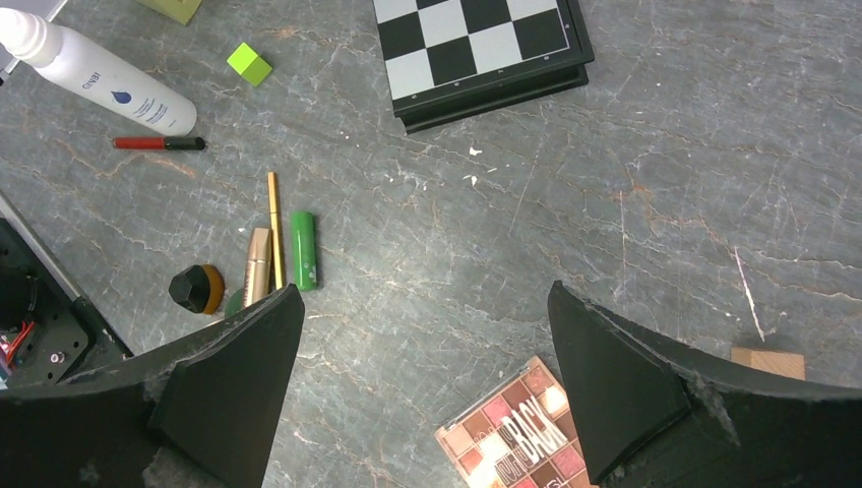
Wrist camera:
Prompt: Which way would a fan aimed from the eyeshadow palette at the white bottle at pixel [70, 60] push the air, left or right as seen by the camera? Return JSON.
Response: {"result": "left"}

Prompt: Camera's-eye view: which sideways move, left or right, would carry the gripper clear of the eyeshadow palette? Return JSON.
Response: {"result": "left"}

Prompt: If the wooden cube at pixel [780, 363] is the target, which direction of camera turn would worsen the aim, right or left? Return JSON.
Response: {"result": "left"}

Prompt: If this photo were mirrored left to right, would the wooden cube at pixel [780, 363] end up on the left half? Return JSON.
Response: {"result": "yes"}

